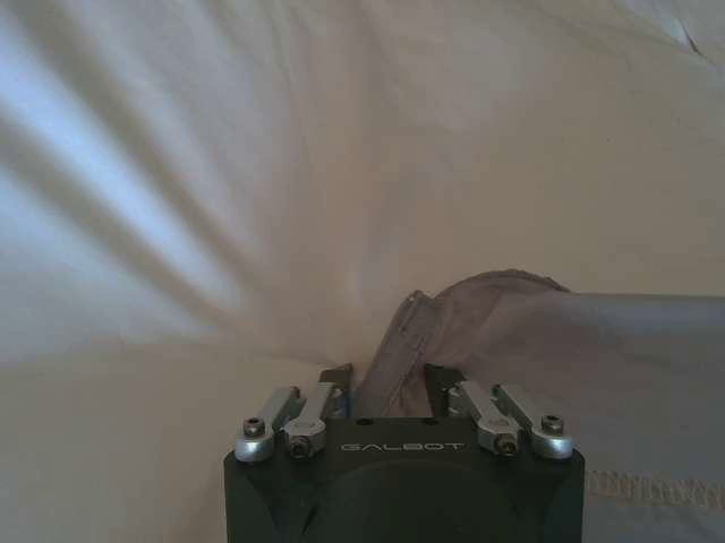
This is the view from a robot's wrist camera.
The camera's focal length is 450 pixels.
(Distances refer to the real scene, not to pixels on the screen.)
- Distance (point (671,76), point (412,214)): 0.44 m
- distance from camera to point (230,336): 0.19 m
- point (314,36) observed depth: 0.29 m
